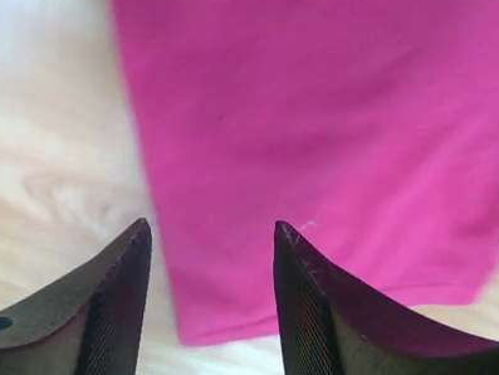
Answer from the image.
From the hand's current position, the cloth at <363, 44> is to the right.
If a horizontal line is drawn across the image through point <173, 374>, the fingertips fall above it.
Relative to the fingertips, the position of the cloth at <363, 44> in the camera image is higher.
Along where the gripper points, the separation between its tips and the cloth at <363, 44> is 5.5 cm.
